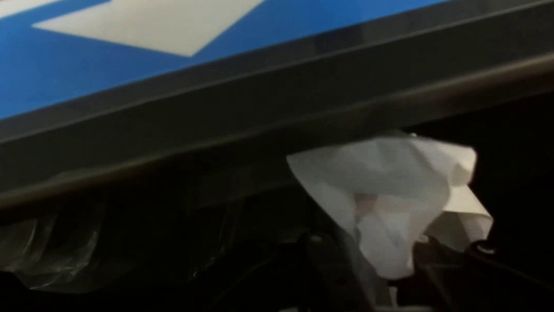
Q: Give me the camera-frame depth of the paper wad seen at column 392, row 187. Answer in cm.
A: about 11.4 centimetres
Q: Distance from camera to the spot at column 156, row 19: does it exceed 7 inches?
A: no
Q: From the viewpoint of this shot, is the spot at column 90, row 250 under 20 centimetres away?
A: no
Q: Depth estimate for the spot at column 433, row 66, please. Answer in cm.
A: about 9.7 centimetres
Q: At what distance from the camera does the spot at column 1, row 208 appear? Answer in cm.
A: about 10.9 centimetres
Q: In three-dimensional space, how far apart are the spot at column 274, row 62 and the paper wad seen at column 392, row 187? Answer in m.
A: about 0.051 metres
